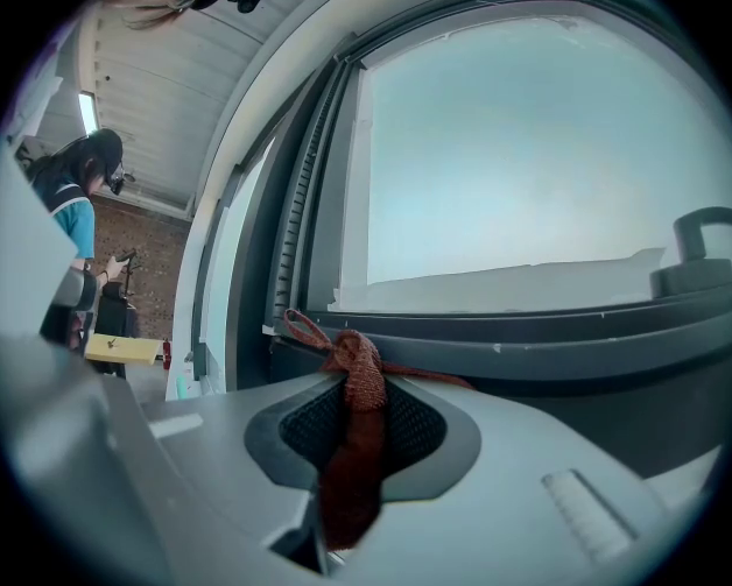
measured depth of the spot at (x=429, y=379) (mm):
89
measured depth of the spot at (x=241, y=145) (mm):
1112
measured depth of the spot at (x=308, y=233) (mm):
213
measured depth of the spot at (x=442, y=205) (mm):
168
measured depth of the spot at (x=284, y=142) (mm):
217
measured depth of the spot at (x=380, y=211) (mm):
220
